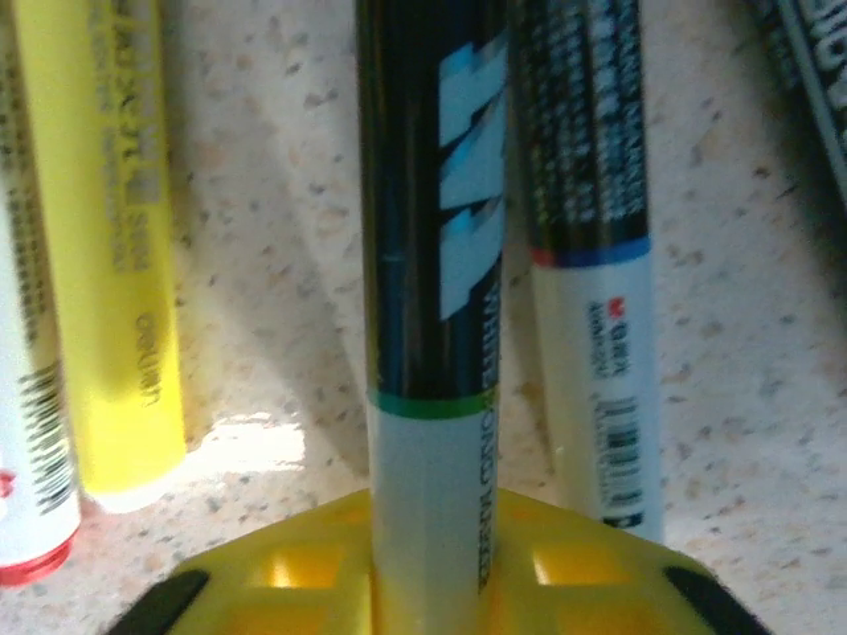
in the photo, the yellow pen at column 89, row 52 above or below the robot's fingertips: above
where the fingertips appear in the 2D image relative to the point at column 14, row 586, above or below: above
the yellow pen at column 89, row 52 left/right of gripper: left
